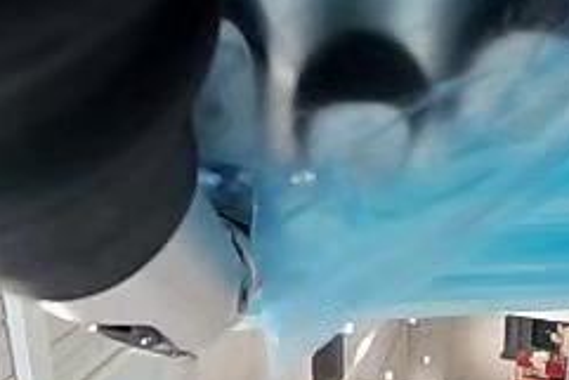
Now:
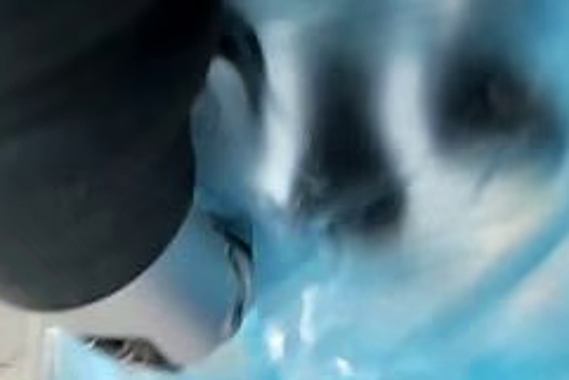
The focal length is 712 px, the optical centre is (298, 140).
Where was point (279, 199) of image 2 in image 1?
moved
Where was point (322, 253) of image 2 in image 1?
moved
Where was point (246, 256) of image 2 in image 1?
moved
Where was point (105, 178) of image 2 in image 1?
on the gripper
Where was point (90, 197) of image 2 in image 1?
on the gripper
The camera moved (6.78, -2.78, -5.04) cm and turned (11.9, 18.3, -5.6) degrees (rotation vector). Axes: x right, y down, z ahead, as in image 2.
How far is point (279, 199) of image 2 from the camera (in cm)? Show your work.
In image 1: it moved, so can't triangulate
Depth ≈ 12.0 cm
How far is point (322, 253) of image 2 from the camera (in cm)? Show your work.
In image 1: it moved, so can't triangulate
Depth ≈ 12.4 cm
